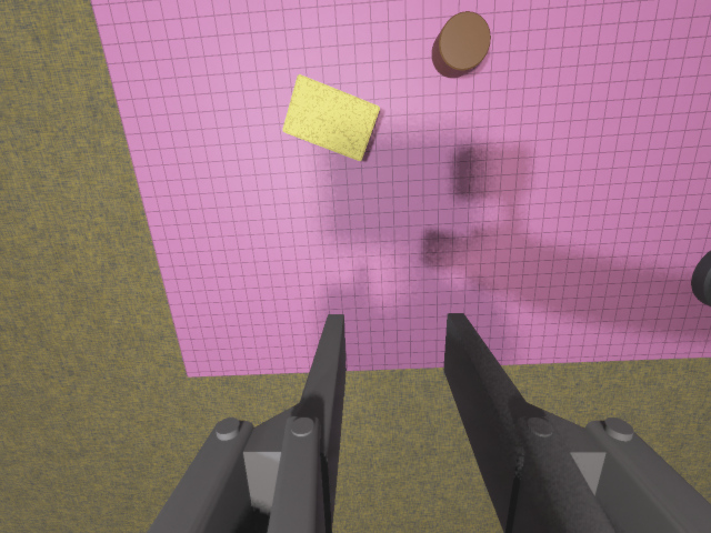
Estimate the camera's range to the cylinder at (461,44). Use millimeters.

approx. 325 mm

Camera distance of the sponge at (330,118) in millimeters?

approx. 360 mm

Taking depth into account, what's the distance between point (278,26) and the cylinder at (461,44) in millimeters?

approx. 188 mm

